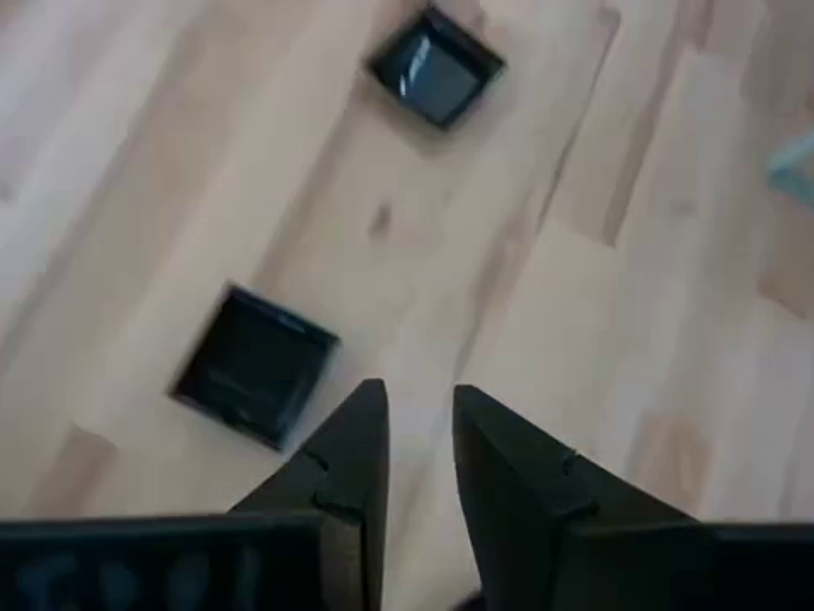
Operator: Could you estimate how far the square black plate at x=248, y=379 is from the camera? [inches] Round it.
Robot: 10 in.
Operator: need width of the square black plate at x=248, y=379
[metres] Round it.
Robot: 0.06 m.
